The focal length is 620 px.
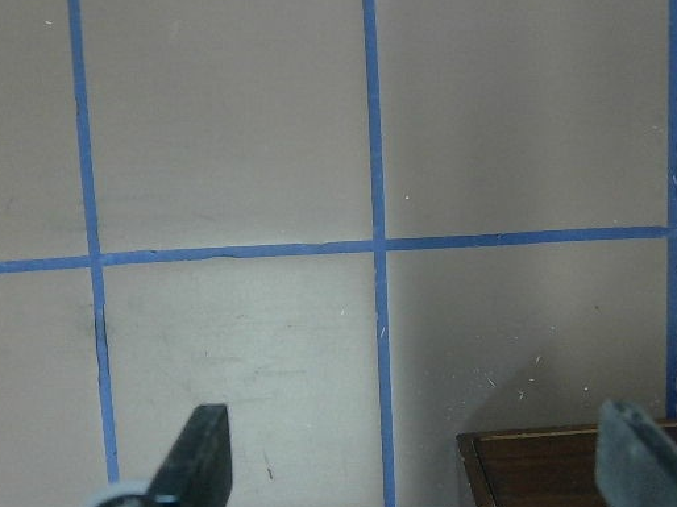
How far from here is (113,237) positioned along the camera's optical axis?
52.6 centimetres

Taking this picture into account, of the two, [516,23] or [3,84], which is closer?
[516,23]

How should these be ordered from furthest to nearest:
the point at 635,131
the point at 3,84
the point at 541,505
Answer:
the point at 3,84 > the point at 635,131 > the point at 541,505

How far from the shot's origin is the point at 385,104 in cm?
49.9

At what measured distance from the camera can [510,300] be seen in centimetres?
50.2

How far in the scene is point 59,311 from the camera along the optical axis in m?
0.534

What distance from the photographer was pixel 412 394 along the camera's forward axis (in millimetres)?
515

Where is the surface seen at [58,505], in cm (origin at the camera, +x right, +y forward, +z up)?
(-24.4, 54.7, -22.0)

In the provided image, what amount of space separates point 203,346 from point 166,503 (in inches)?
16.82

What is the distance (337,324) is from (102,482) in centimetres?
24.9

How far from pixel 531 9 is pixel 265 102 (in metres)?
0.225

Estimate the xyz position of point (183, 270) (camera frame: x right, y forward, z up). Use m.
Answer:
(-0.129, 0.523, -0.014)

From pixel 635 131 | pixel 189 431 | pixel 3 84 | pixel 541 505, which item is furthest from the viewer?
pixel 3 84

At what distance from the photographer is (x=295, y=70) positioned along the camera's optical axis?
503 mm

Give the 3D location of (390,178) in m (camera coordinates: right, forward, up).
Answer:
(0.043, 0.503, 0.061)

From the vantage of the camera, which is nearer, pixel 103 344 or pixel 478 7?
pixel 478 7

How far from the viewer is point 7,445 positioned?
1.794ft

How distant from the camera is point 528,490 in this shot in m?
0.405

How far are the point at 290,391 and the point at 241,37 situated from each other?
295 mm

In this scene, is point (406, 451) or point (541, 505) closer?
point (541, 505)

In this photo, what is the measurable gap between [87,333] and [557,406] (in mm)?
402

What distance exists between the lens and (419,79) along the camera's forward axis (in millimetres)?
496

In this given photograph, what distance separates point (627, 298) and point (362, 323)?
0.719ft
